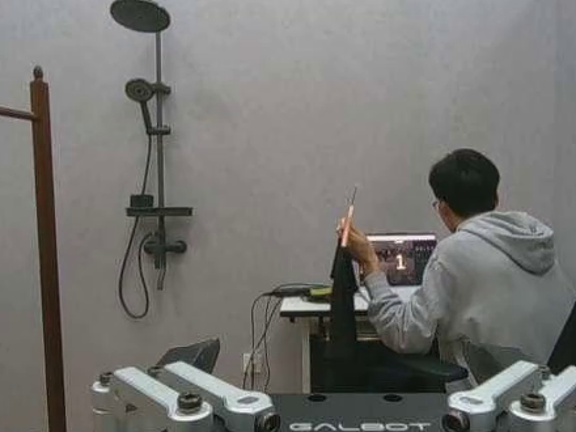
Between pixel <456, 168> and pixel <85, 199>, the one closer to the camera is pixel <456, 168>.
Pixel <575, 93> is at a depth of 2.08 meters.
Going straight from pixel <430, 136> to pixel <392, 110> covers 0.21 meters.
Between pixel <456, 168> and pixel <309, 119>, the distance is 1.05 meters.
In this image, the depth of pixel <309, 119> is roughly 2.32 meters.
